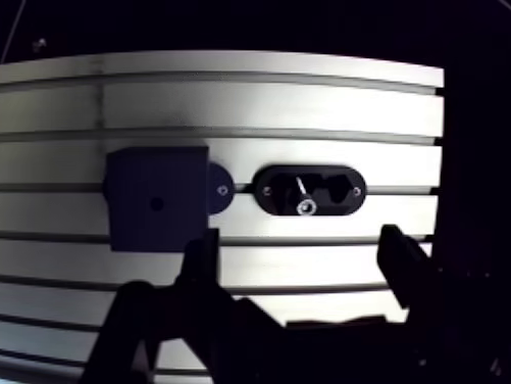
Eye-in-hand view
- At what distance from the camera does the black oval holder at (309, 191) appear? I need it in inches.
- About 12 inches from the camera.
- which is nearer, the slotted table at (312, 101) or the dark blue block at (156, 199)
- Going with the dark blue block.
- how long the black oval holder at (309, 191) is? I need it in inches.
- close to 4 inches
